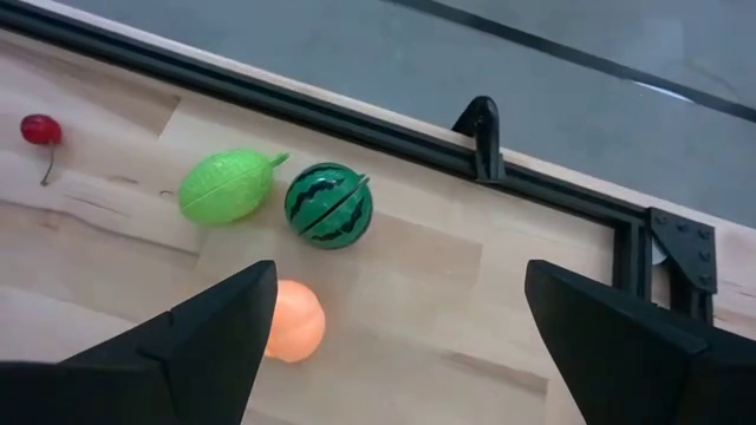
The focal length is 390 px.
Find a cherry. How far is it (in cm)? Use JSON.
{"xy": [40, 130], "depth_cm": 27.9}
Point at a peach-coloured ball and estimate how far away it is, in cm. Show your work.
Pixel: (291, 321)
Endpoints: (290, 363), (305, 285)
Apparent size = sqrt((305 - 290)^2 + (363 - 285)^2) = 79 px
Real size ≈ 5.0 cm
Distance = focal length * real size / apparent size = 390 * 5.0 / 79 = 24.7 cm
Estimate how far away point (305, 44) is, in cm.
139.7
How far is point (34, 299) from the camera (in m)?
0.258
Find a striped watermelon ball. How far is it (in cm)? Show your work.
Pixel: (328, 203)
Endpoints: (285, 206), (372, 206)
Apparent size = 372 - 285 = 87 px
Real size ≈ 5.9 cm
Distance = focal length * real size / apparent size = 390 * 5.9 / 87 = 26.4 cm
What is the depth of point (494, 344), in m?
0.294
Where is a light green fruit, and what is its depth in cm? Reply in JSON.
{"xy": [228, 187], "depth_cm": 26.1}
